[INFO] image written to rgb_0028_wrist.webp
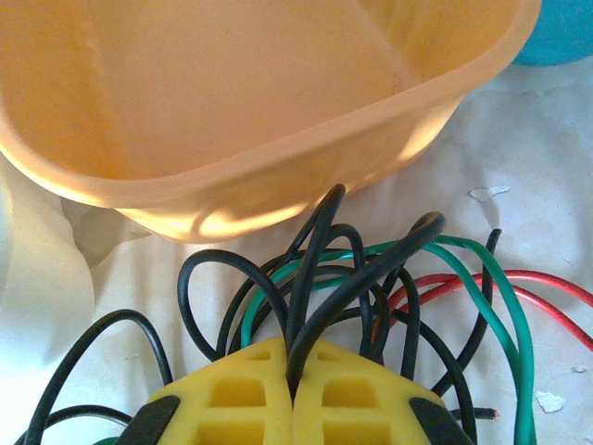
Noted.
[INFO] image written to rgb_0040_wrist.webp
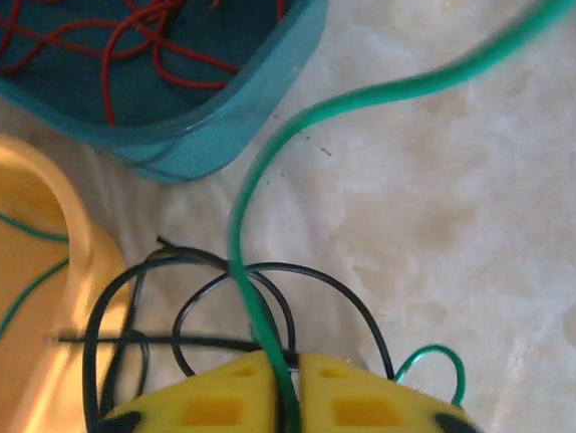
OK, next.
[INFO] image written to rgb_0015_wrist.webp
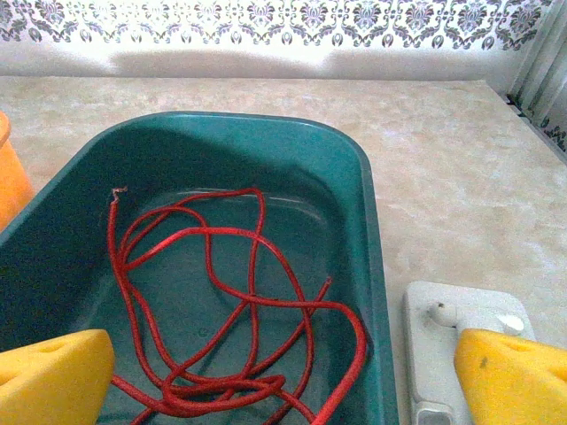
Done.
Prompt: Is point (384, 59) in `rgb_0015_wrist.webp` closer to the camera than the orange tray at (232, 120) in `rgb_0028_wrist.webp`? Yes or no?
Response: No

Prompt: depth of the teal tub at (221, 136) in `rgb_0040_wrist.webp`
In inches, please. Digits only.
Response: 6.2

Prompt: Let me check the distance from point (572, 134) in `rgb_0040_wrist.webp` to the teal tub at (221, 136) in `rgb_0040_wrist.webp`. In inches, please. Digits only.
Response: 6.9

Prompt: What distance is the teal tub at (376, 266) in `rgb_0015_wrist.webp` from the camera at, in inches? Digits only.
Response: 5.5

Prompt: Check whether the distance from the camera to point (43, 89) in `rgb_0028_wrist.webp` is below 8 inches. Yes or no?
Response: Yes

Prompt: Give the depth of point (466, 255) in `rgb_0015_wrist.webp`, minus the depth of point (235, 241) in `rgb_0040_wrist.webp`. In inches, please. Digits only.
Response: 1.9

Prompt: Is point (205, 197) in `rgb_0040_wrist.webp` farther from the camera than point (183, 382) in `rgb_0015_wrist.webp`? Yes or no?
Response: Yes

